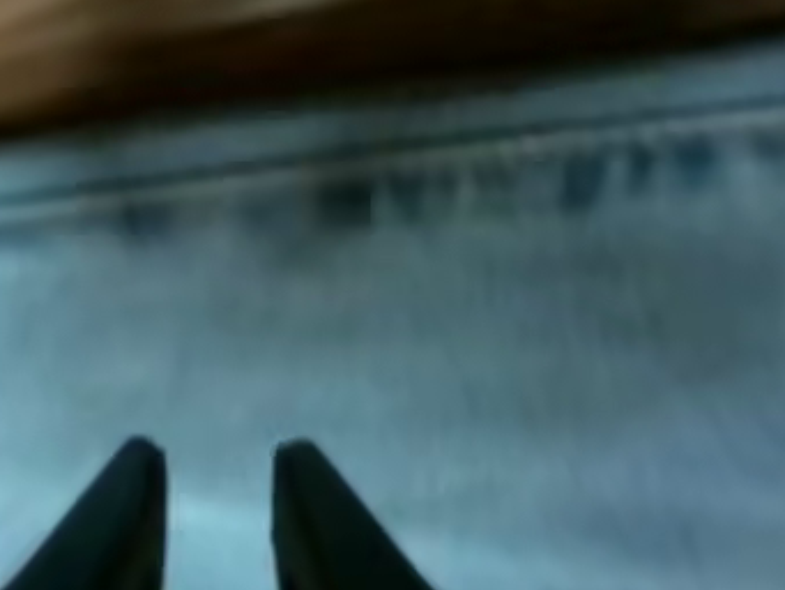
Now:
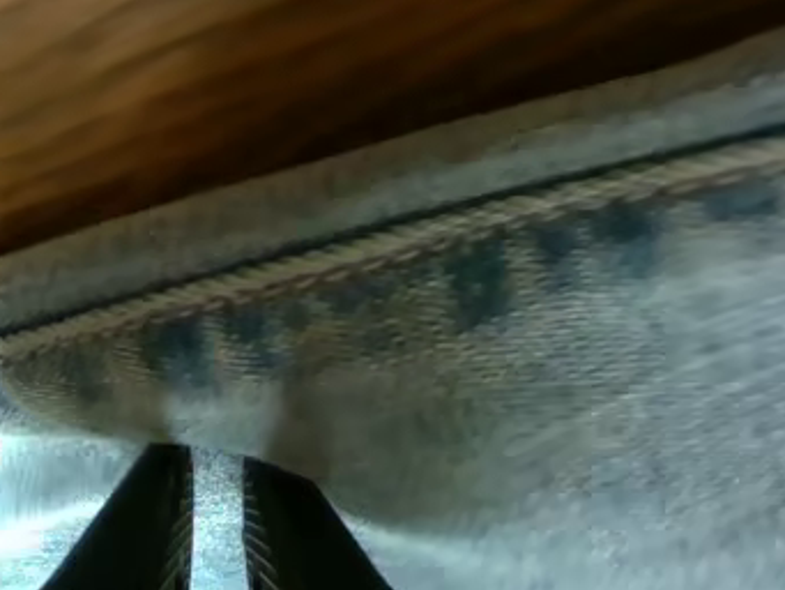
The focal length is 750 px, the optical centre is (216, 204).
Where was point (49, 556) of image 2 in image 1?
[82, 393]
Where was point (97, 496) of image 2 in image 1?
[141, 340]
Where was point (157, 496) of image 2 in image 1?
on the gripper
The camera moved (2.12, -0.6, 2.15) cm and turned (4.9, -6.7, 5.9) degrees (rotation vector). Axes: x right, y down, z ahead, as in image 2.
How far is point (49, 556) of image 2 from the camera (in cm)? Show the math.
Same point in image 1: (82, 393)
Lens distortion: small
Without the rotation = (82, 393) rotated by (-4.9, 6.7, -5.9) degrees = (192, 469)
Disparity in x = 192 − 49 = 143 px
Pixels from centre = 192 − 216 = -24 px
Depth = (focal length × move right − pixels from centre × move ahead) ÷ disparity = (750 × 2.12 − (-24) × 2.15) ÷ 143 = (1590 − (-51.6)) ÷ 143 = 1641.6 ÷ 143 = 11.5 cm
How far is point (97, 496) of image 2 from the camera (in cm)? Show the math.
Same point in image 1: (141, 340)
Lens distortion: small
Without the rotation = (141, 340) rotated by (-4.9, 6.7, -5.9) degrees = (246, 409)
Disparity in x = 246 − 97 = 149 px
Pixels from centre = 246 − 216 = 30 px
Depth = (focal length × move right − pixels from centre × move ahead) ÷ disparity = (750 × 2.12 − 30 × 2.15) ÷ 149 = (1590 − 64.5) ÷ 149 = 1525.5 ÷ 149 = 10.2 cm
